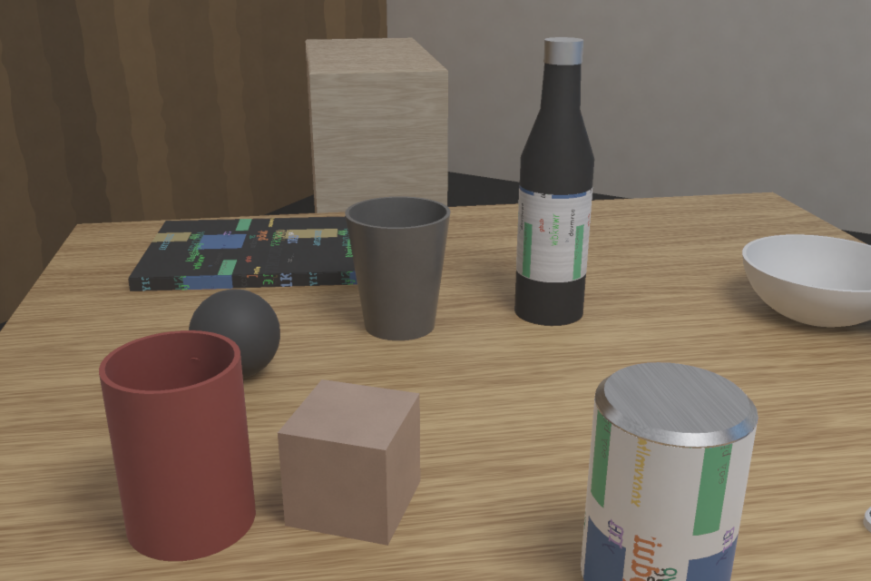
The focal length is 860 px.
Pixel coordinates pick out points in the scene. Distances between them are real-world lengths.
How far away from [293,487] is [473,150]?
13.720ft

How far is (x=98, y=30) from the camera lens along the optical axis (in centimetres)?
300.4

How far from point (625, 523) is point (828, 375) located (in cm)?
33.1

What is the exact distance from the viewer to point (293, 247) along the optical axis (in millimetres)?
870

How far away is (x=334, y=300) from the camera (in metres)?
0.779

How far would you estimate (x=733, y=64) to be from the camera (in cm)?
377.7

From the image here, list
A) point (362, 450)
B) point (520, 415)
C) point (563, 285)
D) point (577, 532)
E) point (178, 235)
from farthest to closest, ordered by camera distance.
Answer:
point (178, 235)
point (563, 285)
point (520, 415)
point (577, 532)
point (362, 450)

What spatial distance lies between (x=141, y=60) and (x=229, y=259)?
8.682ft

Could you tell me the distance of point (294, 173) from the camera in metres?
4.115

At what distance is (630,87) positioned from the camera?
13.240 feet

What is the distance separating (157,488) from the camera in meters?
0.442

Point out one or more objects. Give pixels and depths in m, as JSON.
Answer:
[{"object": "mug", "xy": [180, 443], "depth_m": 0.433}, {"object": "ball", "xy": [241, 325], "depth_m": 0.609}]

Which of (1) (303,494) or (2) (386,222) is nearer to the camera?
(1) (303,494)

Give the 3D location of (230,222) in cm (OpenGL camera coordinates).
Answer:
(-22.3, 7.4, -94.2)

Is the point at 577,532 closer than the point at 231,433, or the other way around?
the point at 231,433

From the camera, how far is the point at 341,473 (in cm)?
46.2

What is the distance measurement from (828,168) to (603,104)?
1.044 meters

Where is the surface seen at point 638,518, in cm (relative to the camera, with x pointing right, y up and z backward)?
(9.2, -10.4, -39.3)
